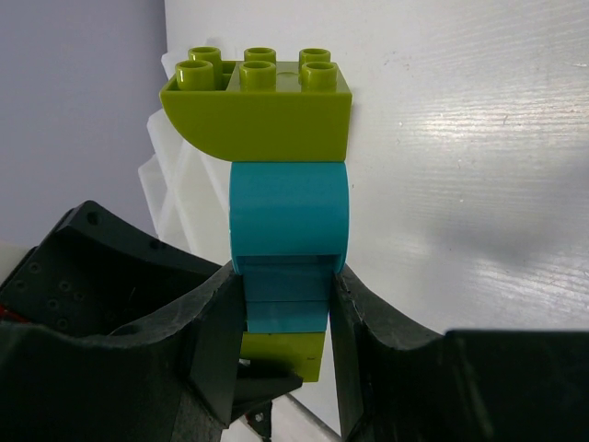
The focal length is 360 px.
**Of point [285, 30] and point [187, 388], which lies nearer to the camera?**
Point [187, 388]

**Can you tell how far point [2, 153] is from the camera in cm?**
60.0 centimeters

**Measure the straight-line distance from point [512, 256] to point [187, 388]. (Unit: cm)**
22.7 centimeters

**Which object has the greater depth, point [276, 358] or point [294, 302]?**
Point [276, 358]

